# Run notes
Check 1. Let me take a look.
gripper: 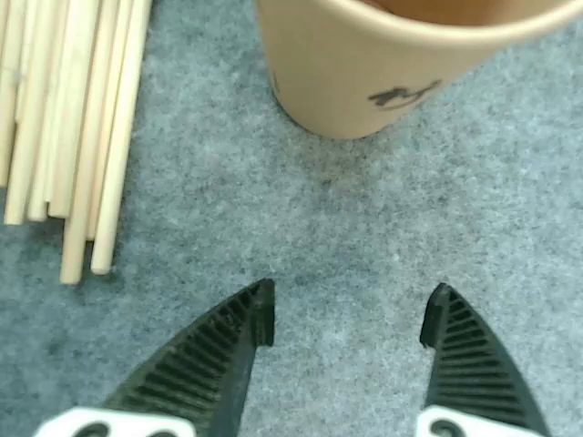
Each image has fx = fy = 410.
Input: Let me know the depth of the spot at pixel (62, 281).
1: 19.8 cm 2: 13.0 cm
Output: 2
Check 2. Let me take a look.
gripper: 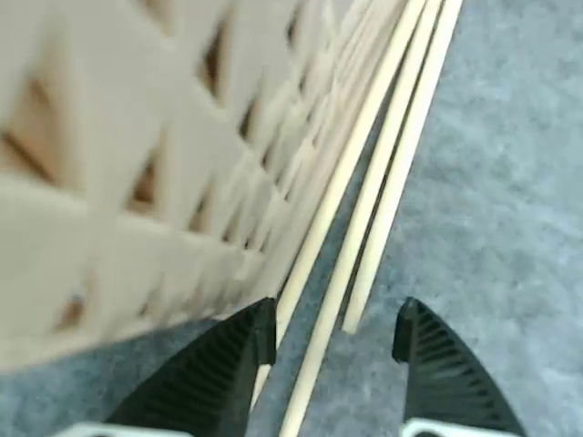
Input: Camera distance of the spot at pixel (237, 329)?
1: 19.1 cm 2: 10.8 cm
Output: 2
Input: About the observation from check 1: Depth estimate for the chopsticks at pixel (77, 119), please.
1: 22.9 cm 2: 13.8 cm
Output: 2
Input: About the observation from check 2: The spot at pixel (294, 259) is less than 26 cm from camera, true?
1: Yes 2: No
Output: 1
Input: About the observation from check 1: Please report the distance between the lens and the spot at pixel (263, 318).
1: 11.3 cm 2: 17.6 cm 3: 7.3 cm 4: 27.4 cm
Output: 1
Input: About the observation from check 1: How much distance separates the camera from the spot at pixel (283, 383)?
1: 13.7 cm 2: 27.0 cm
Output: 1
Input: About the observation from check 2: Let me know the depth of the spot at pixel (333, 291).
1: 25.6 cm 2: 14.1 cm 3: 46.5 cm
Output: 2
